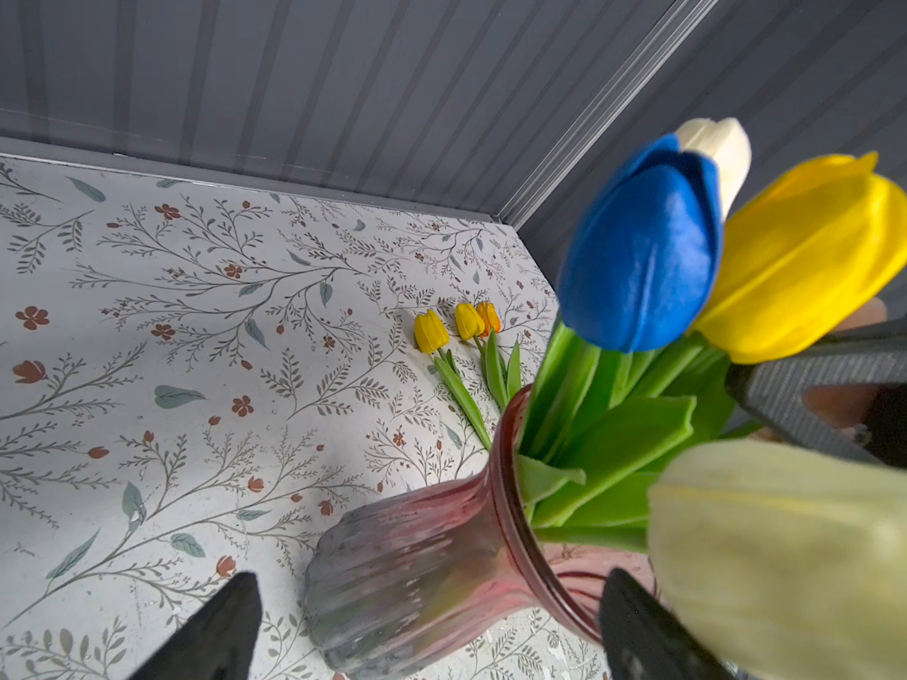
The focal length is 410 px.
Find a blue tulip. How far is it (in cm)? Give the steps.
Pixel: (640, 269)
Endpoints: (584, 216), (715, 277)
Size in the image = √((715 - 584)² + (277 - 216)²) = 145 px
Actual size ≈ 2.9 cm
Distance = focal length · actual size / size in the image = 410 · 2.9 / 145 = 8.2 cm
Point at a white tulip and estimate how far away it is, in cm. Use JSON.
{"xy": [833, 568], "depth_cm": 5.0}
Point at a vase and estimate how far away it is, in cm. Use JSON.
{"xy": [435, 559], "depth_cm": 19.7}
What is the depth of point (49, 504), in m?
0.233
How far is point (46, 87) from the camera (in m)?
0.317
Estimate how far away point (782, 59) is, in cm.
52.9
